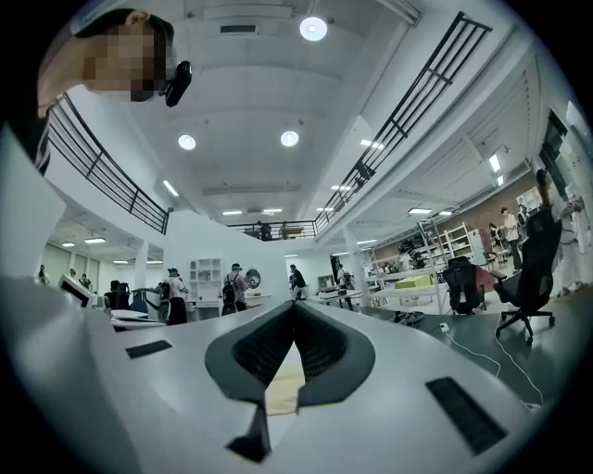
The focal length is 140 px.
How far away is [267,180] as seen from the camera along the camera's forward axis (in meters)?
6.754

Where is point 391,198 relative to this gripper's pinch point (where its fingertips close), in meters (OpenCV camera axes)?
(2.153, -0.854, 2.651)

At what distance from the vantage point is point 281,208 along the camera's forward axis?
9.237 meters

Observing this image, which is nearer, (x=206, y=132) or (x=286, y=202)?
(x=206, y=132)

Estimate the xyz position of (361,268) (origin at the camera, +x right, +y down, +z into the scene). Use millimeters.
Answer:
(1779, 929, 3549)

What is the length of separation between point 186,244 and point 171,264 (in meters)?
0.765

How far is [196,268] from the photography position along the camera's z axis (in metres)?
3.458

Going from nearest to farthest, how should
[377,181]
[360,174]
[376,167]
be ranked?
[377,181] → [376,167] → [360,174]

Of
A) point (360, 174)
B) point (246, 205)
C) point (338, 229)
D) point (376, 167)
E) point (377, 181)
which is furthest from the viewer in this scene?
point (246, 205)

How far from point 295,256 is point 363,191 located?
482.9 centimetres

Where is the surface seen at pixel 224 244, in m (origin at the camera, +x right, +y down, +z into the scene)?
(-2.204, 0.336, 4.012)

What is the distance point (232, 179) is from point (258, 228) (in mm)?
2747

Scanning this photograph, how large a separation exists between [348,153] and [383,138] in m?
2.941

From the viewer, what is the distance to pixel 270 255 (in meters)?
4.303

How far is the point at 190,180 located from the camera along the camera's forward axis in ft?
17.452

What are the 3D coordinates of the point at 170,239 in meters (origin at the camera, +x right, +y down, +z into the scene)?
(-4.107, 0.175, 3.627)

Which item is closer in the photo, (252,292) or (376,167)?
(376,167)

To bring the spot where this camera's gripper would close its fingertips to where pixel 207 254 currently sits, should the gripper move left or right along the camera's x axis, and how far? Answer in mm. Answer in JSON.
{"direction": "left", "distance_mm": 2676}

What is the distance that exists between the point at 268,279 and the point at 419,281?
4.027 meters

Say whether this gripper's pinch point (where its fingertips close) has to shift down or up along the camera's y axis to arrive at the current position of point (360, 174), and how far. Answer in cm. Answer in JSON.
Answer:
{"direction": "up", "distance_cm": 166.9}

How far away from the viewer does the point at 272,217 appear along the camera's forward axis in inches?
382.09

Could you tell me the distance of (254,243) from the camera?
4.313 m

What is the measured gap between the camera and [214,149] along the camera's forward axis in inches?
177.81

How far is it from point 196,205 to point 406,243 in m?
8.402

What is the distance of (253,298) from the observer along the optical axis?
3.390 meters

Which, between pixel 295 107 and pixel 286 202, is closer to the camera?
pixel 295 107

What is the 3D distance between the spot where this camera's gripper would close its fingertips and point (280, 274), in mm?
4241
